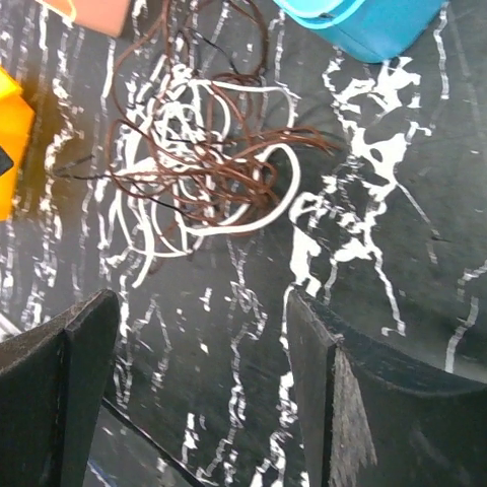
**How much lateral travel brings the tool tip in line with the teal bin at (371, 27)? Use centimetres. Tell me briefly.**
About 7.3cm to the right.

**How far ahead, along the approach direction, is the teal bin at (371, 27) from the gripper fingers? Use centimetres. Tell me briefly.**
Estimated 10.6cm.

